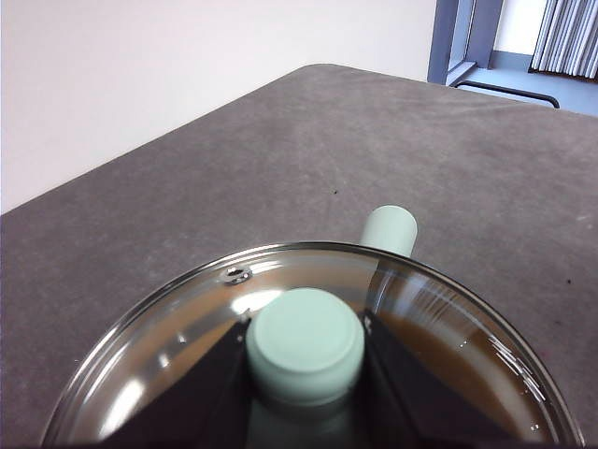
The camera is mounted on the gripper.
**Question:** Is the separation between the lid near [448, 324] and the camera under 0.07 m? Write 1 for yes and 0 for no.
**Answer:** 0

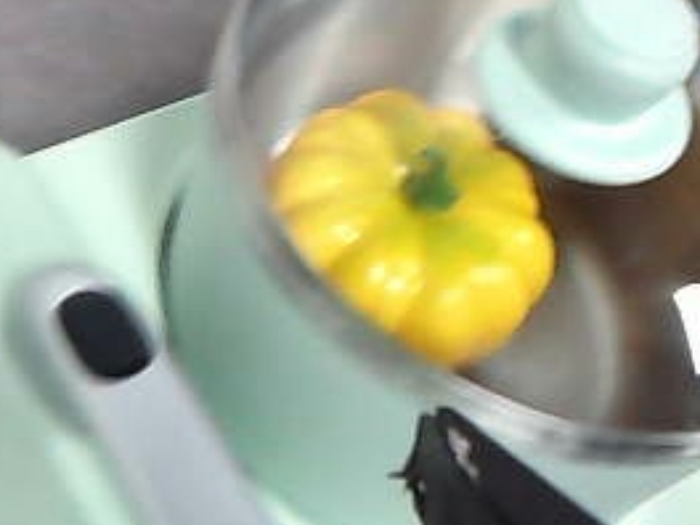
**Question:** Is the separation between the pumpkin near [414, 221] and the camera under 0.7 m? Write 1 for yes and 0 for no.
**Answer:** 1

